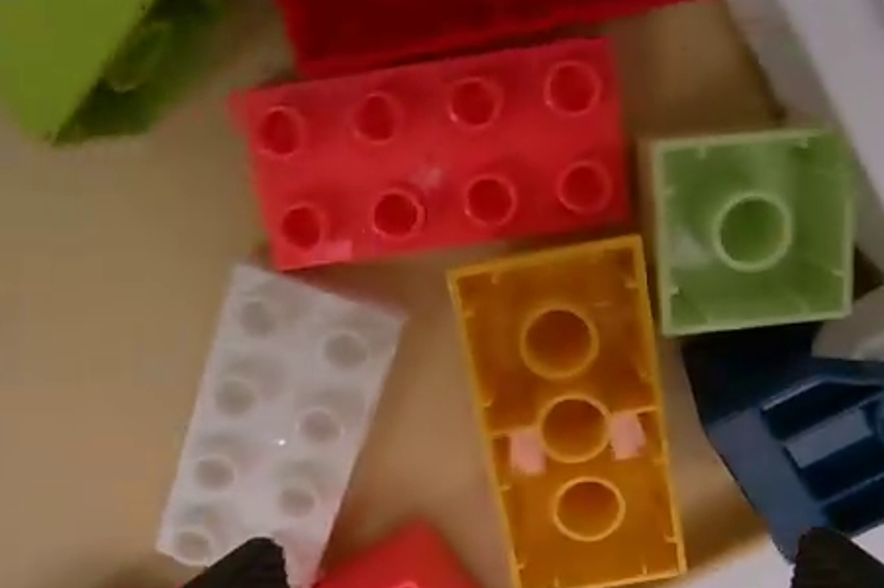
Input: If you compare how far the orange brick at pixel x=575, y=428 and the white brick at pixel x=277, y=420 are from the gripper's fingertips, which one is farther?
Output: white brick
Input: Moving the white brick at pixel x=277, y=420 toward the light green block at pixel x=751, y=234: up or down, as seen in the picture?
Output: up
Input: Is the light green block at pixel x=751, y=234 located right of the jaws in this frame?
Output: yes
